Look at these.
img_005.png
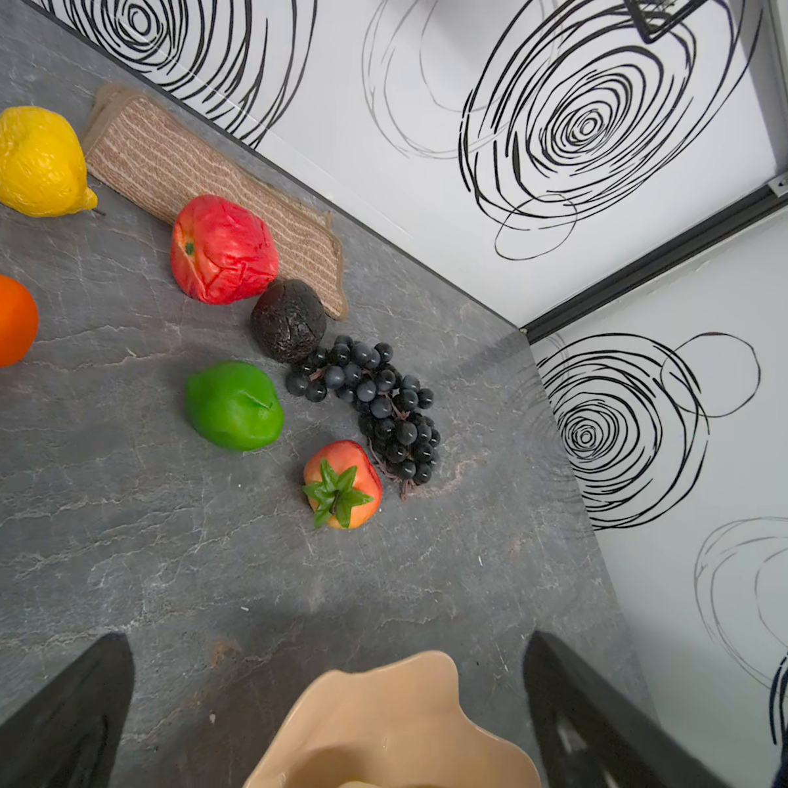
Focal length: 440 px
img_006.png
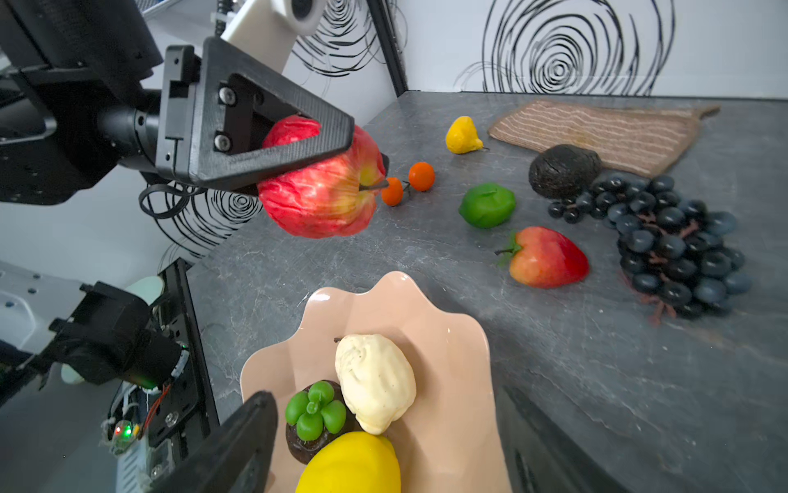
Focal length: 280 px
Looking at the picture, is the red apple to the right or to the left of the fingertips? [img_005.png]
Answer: left
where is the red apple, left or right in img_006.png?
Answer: right
